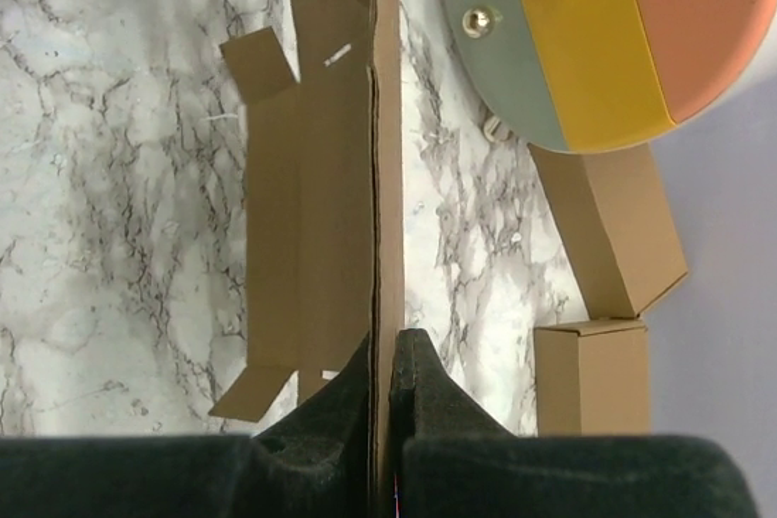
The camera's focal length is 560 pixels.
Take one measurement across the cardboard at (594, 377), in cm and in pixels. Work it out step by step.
True span ≈ 10.7 cm
Endpoints: (535, 380), (648, 376)
Apparent span = √((648 − 535)² + (380 − 376)²) = 113 px
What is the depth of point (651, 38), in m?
0.318
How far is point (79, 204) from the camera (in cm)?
31.8
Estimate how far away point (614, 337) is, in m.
0.486
